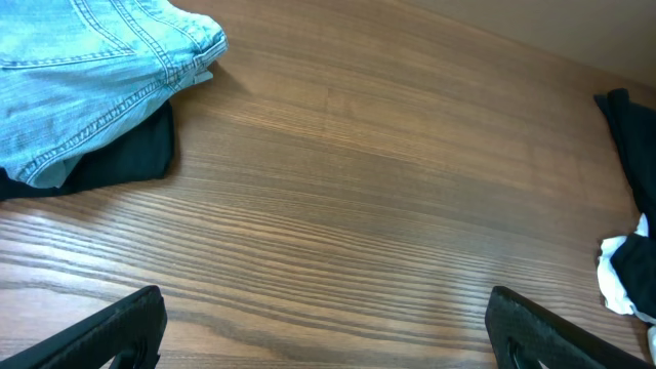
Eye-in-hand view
<question>Does pointing the jaws straight at the denim near (100, 56) require an upward or a downward shift in the gripper camera image?
A. down B. up</question>
<answer>B</answer>
<question>What's the left-right separation from the fingertips to the denim near (100, 56)?
A. left by 22.1 centimeters B. right by 22.1 centimeters</question>
<answer>A</answer>
<question>Please estimate how far the denim near (100, 56) lies ahead of the gripper tips along its pointing axis.
A. 49.5 centimeters B. 26.9 centimeters C. 14.6 centimeters D. 91.0 centimeters</question>
<answer>B</answer>
